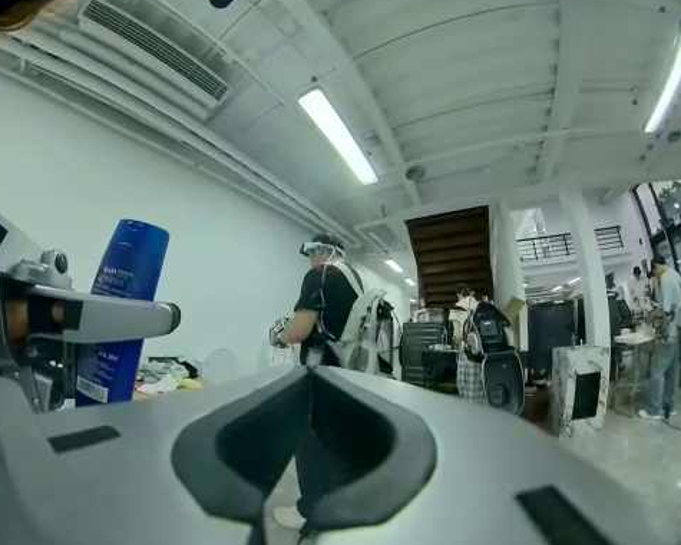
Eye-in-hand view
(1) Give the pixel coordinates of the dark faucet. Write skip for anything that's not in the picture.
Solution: skip
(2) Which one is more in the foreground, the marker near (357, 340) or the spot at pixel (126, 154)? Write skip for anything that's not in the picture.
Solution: skip
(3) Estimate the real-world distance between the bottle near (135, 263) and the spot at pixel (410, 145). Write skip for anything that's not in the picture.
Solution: 2.59 metres
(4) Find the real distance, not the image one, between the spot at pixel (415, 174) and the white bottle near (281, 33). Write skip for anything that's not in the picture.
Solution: skip
